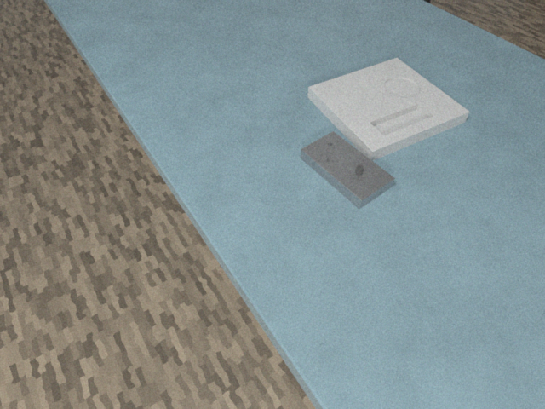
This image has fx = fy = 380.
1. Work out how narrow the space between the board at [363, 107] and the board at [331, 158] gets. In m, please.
0.009 metres
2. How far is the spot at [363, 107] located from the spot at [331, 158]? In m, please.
0.097 metres
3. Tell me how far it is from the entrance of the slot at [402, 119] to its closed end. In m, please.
0.009 metres
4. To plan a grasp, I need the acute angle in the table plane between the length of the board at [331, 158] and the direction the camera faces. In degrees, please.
37°
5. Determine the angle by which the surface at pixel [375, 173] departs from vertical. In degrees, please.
90°
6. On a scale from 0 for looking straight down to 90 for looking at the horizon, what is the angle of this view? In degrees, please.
38°
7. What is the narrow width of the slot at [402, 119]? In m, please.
0.027 metres
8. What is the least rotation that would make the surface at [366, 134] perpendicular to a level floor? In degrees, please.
90°
